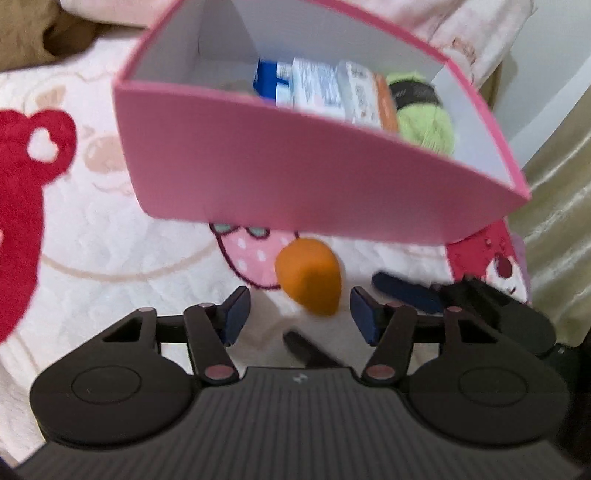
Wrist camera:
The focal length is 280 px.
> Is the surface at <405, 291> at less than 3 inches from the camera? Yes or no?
No.
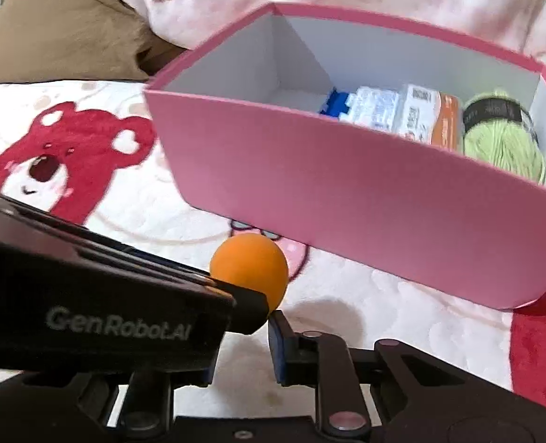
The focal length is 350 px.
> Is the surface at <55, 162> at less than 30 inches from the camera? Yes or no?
Yes.
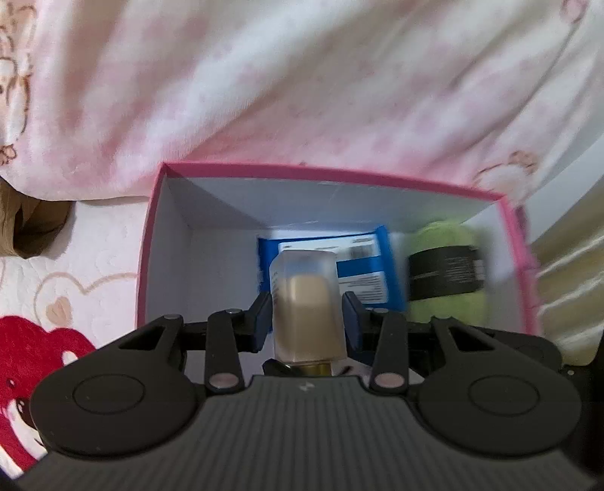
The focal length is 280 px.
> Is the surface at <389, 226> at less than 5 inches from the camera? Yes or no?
No.
